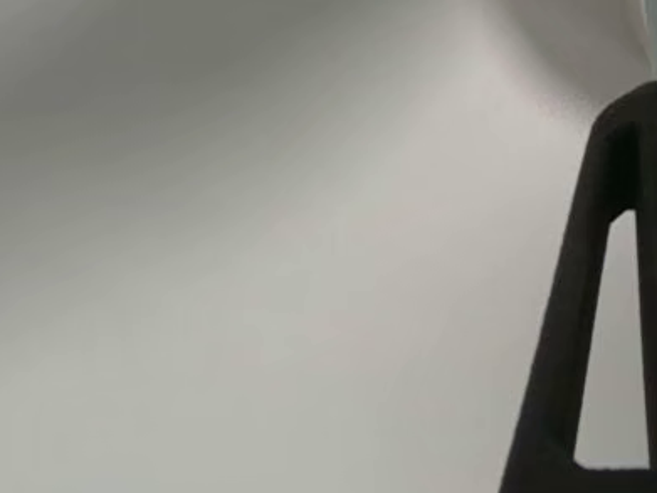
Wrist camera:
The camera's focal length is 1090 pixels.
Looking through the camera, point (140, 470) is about 34.9 centimeters away.
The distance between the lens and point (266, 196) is 32.3 centimeters.
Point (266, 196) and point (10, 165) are 7.0 centimeters apart.
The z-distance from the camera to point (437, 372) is 33.1 centimeters.
